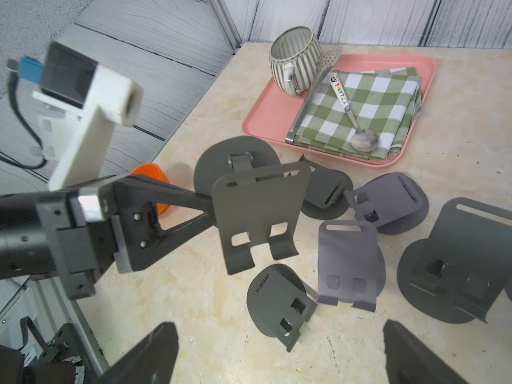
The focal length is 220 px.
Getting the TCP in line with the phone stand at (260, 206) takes 1.7 centimeters to the left and 1.1 centimeters up.
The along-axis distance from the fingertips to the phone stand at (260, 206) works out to 8.8 centimeters.
